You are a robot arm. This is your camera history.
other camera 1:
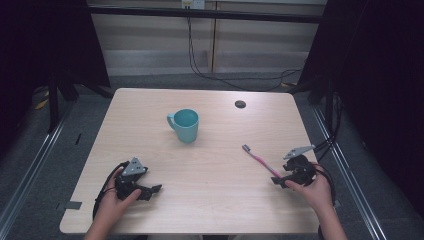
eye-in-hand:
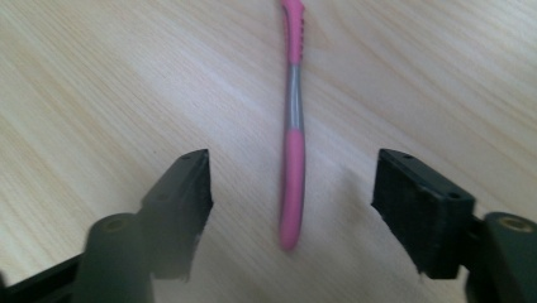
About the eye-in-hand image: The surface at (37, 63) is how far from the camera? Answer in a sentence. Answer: The distance from the camera to the surface at (37, 63) comes out to 138 millimeters.
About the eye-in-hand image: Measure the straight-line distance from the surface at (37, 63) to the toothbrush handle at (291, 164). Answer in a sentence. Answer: The real-world distance between the surface at (37, 63) and the toothbrush handle at (291, 164) is approximately 137 millimeters.
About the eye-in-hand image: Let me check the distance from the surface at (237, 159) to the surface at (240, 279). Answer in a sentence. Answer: The distance separating the surface at (237, 159) and the surface at (240, 279) is roughly 50 millimeters.
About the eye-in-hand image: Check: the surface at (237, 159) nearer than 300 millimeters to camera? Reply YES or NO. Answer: YES
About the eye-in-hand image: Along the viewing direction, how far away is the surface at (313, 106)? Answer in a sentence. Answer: By my estimate, the surface at (313, 106) is 130 millimeters from the camera.
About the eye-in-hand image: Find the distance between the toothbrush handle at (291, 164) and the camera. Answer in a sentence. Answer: The toothbrush handle at (291, 164) has a depth from the camera of 118 millimeters.
